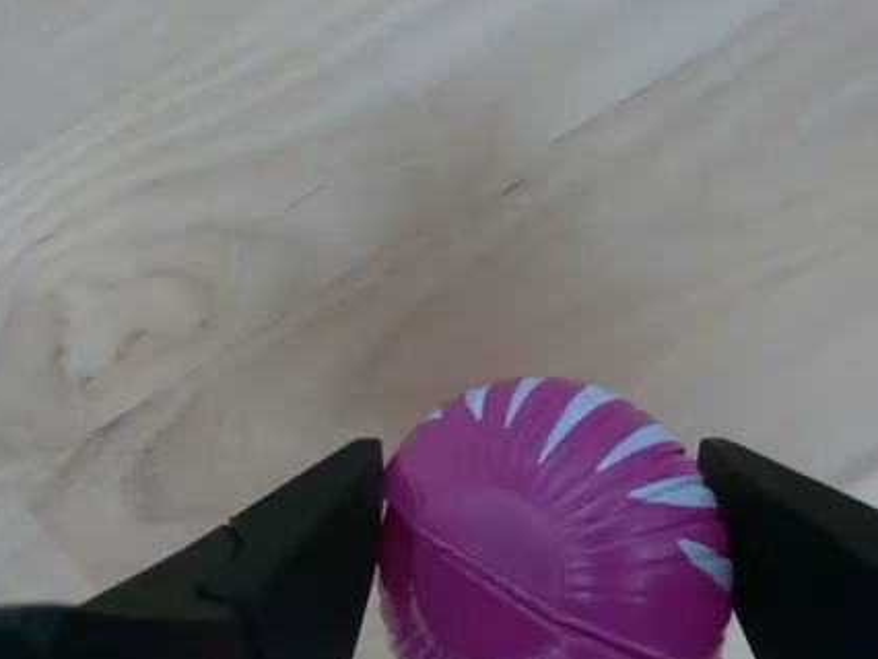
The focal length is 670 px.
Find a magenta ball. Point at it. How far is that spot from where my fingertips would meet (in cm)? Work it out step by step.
Where the fingertips would meet: pixel (549, 474), depth ≈ 11.0 cm
Magenta ball: pixel (557, 575), depth ≈ 8.4 cm
Ahead = object depth − fingertip depth = 8.4 − 11.0 = -2.6 cm
Right of the fingertips ≈ -0.1 cm
Down from the fingertips ≈ 0.8 cm
Straight-line distance = √(ahead² + right² + down²) = √((-2.6)² + (-0.1)² + 0.8²) = 2.7 cm
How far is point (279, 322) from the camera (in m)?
0.127
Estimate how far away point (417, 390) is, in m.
0.133
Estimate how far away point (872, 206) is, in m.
0.132
